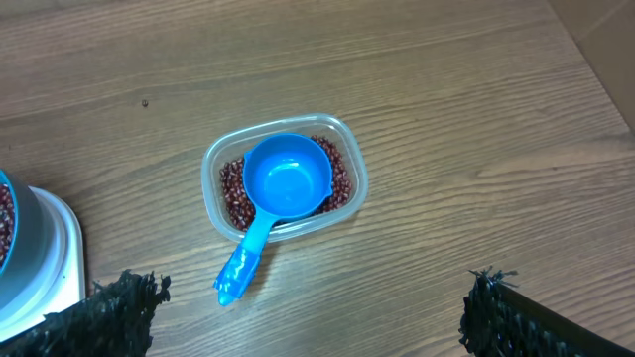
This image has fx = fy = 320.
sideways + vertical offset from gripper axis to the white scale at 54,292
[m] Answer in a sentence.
To line the gripper up with the white scale at 54,292 in its own frame, it should move 0.255 metres to the left and 0.160 metres down.

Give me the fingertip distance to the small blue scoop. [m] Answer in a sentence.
Right now, the small blue scoop is 0.269 metres from the gripper tips.

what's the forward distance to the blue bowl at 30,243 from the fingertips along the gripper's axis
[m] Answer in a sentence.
To be level with the blue bowl at 30,243, the gripper must still advance 0.146 metres.

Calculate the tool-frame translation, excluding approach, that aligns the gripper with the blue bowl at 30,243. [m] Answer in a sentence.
Aligning the claw with the blue bowl at 30,243 in gripper coordinates takes 0.239 metres to the left and 0.091 metres down.

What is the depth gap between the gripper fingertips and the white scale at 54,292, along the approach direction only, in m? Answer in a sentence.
Along the tool axis, the white scale sits beyond the tool tip by 0.162 metres.

